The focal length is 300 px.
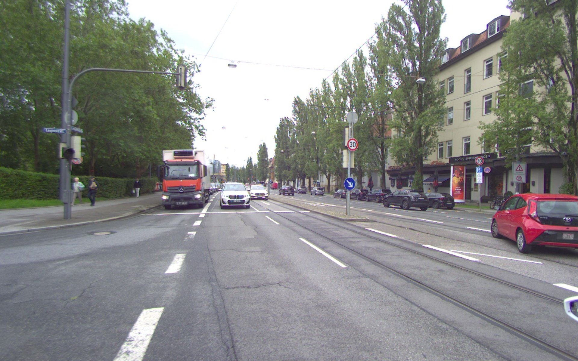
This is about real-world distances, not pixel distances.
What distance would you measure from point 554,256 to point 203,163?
18203 mm

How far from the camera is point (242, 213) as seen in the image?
14.3 meters

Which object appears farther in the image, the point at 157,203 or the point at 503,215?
the point at 157,203

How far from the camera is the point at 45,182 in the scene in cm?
1882

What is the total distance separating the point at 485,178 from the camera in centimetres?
3498

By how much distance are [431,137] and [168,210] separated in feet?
128

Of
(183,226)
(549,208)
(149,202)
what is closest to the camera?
(549,208)

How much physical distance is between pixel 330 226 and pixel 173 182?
11.4 m

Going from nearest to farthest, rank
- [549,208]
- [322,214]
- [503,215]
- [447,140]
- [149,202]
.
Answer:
[549,208], [503,215], [322,214], [149,202], [447,140]

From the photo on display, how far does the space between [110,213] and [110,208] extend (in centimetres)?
238

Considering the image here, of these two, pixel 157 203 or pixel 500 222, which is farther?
pixel 157 203

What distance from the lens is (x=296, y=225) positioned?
10.5 metres

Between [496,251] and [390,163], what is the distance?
49.6 metres

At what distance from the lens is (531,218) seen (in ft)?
23.0

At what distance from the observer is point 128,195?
89.3 ft

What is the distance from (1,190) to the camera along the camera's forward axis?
55.2 ft

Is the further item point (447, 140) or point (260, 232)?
point (447, 140)

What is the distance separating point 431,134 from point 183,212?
39190 mm

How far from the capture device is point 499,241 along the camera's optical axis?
28.0 feet

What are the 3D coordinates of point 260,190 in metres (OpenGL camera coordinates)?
(-3.09, -0.78, -30.29)

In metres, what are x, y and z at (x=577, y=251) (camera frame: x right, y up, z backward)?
(6.80, -1.57, -7.03)

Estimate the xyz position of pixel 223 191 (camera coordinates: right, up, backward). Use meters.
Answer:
(-4.13, -0.54, -18.16)

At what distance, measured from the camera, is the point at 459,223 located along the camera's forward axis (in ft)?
40.8
